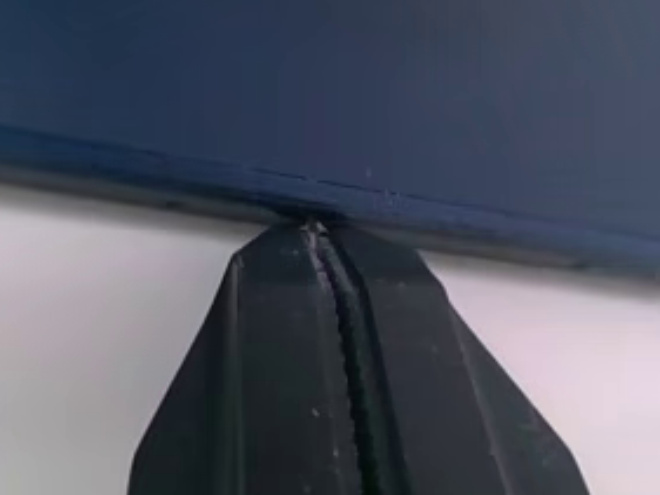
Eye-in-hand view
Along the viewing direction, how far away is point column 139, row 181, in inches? Point column 139, row 181 sits 3.8 in from the camera.
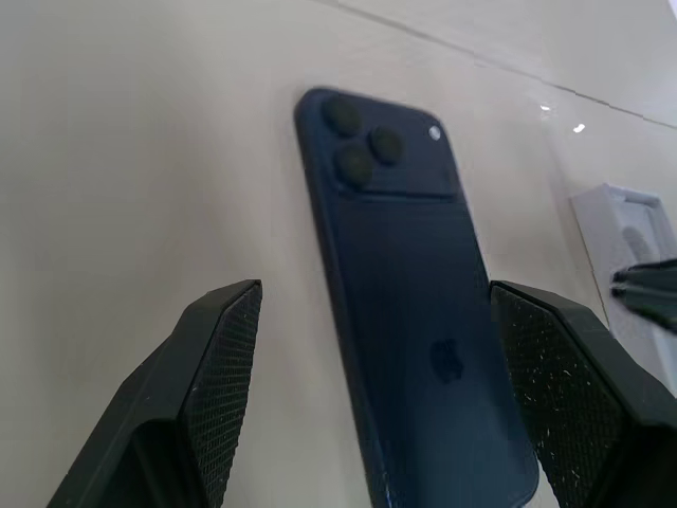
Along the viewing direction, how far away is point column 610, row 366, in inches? Point column 610, row 366 sits 2.5 in from the camera.
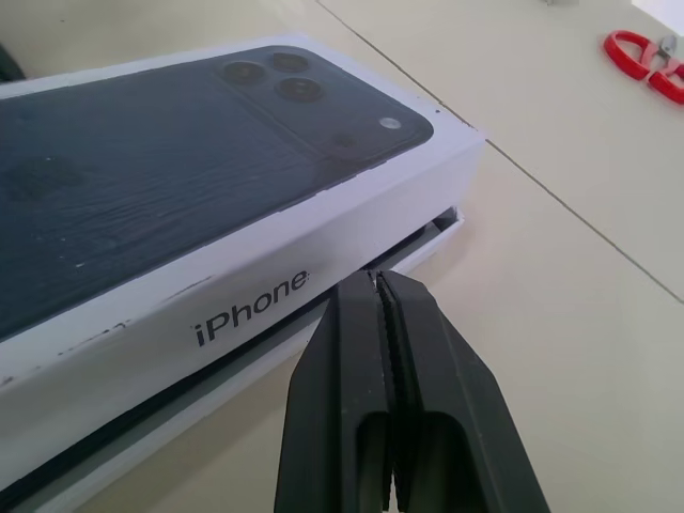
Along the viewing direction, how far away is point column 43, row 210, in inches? Point column 43, row 210 sits 3.7 in from the camera.
